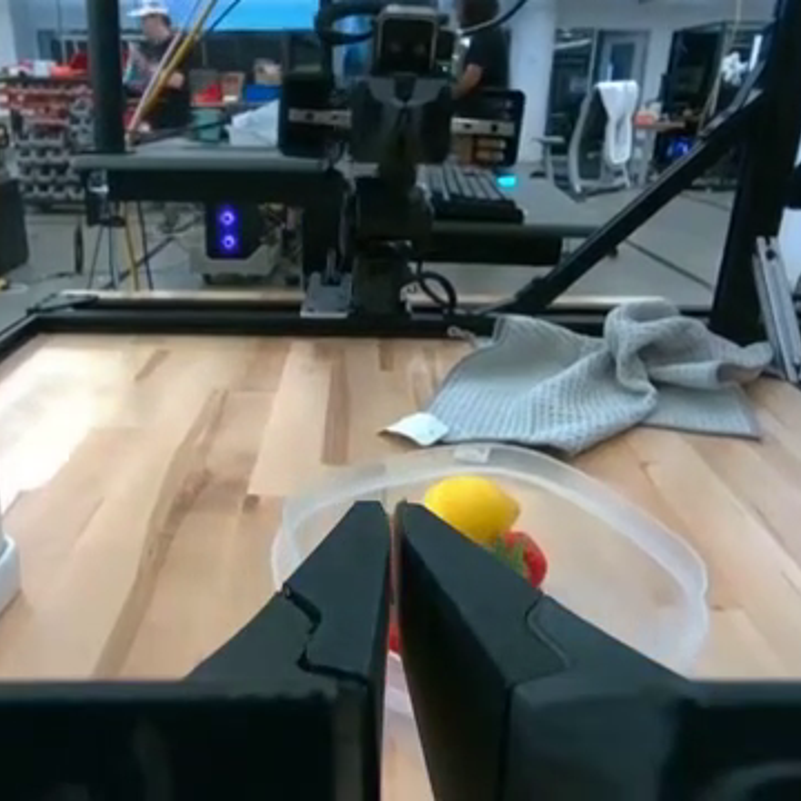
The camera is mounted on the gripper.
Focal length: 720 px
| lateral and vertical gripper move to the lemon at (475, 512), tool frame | right by 6.4 cm, then down by 12.0 cm |
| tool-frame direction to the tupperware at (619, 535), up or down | down |
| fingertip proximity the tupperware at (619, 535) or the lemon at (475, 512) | the lemon |
